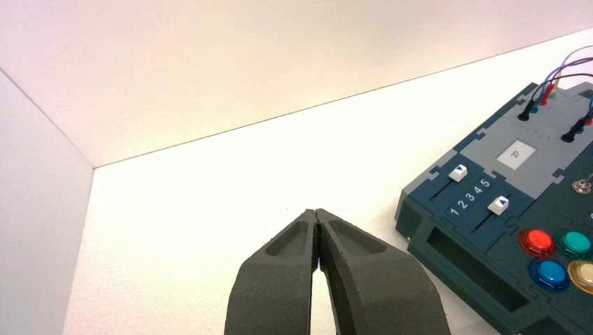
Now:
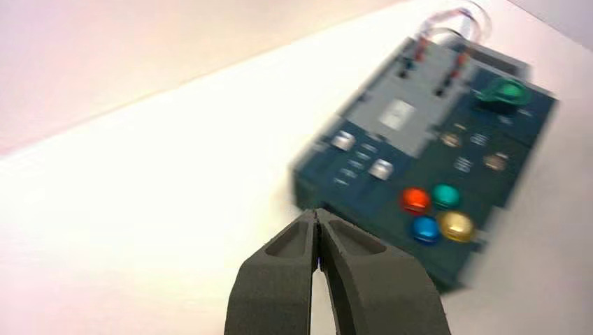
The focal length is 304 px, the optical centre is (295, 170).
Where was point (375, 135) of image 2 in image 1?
[490, 171]
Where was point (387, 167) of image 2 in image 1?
[507, 204]
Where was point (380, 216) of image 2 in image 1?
[496, 252]
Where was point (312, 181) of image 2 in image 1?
[424, 207]
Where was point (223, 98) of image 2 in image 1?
[335, 124]
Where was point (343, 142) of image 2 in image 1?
[457, 173]
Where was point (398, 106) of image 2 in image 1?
[516, 146]
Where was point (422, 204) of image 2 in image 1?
[545, 247]
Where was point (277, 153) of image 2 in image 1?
[384, 178]
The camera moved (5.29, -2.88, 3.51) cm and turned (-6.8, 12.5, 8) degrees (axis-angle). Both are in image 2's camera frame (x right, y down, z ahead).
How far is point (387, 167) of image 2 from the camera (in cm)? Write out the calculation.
Same point in image 1: (507, 204)
Lens distortion: small
With the camera's turn undone = (507, 204) rotated by (6.8, -12.5, -8) degrees = (420, 144)
Shift in x = 420 - 387 = 33 px
Pixels from centre = 420 - 295 = 125 px
Depth = (focal length · move right - pixels from centre · move ahead) / shift = (304 · 5.29 - 125 · 3.51) / 33 = (1608.16 - 438.75) / 33 = 1169.41 / 33 = 35.4 cm
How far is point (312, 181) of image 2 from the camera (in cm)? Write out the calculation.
Same point in image 1: (424, 207)
Lens distortion: small
With the camera's turn undone = (424, 207) rotated by (6.8, -12.5, -8) degrees = (352, 157)
Shift in x = 352 - 312 = 40 px
Pixels from centre = 352 - 295 = 57 px
Depth = (focal length · move right - pixels from centre · move ahead) / shift = (304 · 5.29 - 57 · 3.51) / 40 = (1608.16 - 200.07) / 40 = 1408.09 / 40 = 35.2 cm
